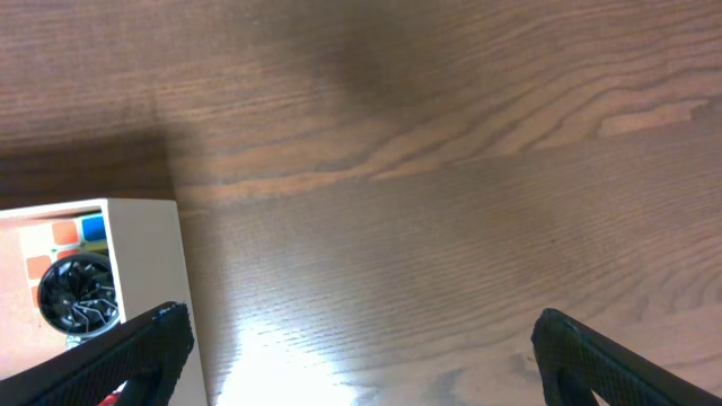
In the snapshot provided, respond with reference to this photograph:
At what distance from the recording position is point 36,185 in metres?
0.294

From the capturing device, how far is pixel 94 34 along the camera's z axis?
11.82 inches

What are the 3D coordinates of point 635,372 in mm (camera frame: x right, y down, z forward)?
(51, 31, 66)

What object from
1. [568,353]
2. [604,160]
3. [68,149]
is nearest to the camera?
[568,353]

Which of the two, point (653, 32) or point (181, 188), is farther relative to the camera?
point (653, 32)

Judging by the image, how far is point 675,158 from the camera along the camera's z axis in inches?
13.87

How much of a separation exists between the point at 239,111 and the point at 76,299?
0.179 meters

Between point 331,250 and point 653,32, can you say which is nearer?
point 331,250

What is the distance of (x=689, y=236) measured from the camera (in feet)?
1.155

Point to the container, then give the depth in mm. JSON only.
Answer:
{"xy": [148, 281], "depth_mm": 236}

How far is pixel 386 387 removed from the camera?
319 millimetres

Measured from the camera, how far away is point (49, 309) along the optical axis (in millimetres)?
218

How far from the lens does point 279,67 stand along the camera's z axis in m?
0.315

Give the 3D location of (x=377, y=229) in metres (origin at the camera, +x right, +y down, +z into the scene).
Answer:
(0.017, 0.024, 0.321)

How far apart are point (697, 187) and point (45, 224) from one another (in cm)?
55.1

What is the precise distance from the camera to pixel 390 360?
32.0 centimetres

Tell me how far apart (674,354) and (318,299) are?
13.55 inches

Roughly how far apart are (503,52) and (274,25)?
0.208 m
